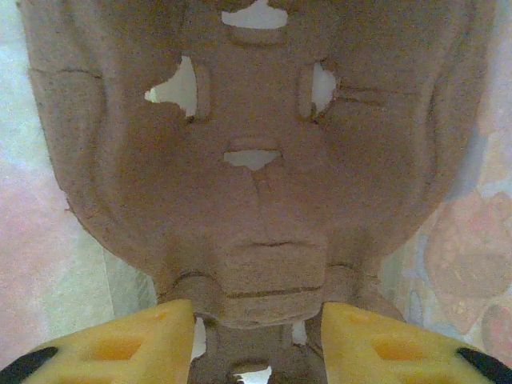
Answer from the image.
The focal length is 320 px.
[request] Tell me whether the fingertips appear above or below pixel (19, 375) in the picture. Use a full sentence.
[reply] The fingertips appear above pixel (19, 375) in the picture.
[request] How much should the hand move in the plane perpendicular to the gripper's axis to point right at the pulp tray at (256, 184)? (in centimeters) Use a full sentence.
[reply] To center the pulp tray at (256, 184) on the tool axis, the gripper moves 0.1cm to the left and 2.8cm up.
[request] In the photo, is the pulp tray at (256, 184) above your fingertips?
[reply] Yes.
